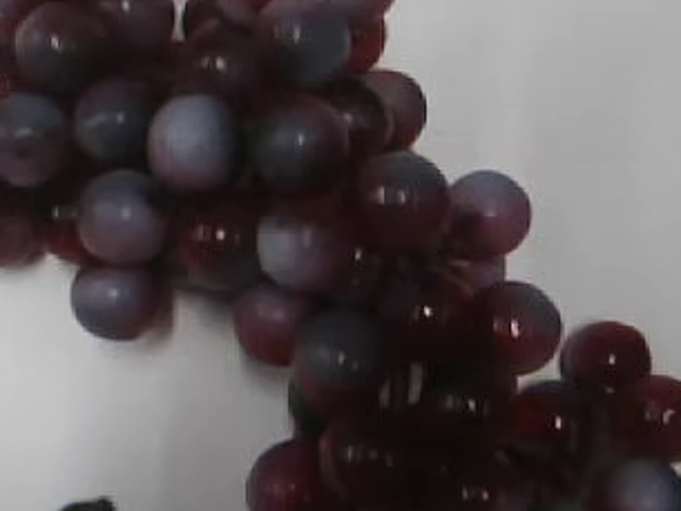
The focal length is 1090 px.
Operator: Work out how far pixel (x=311, y=79) is from the camera's viewpoint. Tell me briefly.
Robot: It's about 0.204 m away.
Operator: Work out how far pixel (x=199, y=88) is from the camera's viewpoint. Tell me briefly.
Robot: It's about 0.206 m away.
Operator: Work out how far pixel (x=14, y=61) is from the camera's viewpoint. Tell me briefly.
Robot: It's about 0.220 m away.
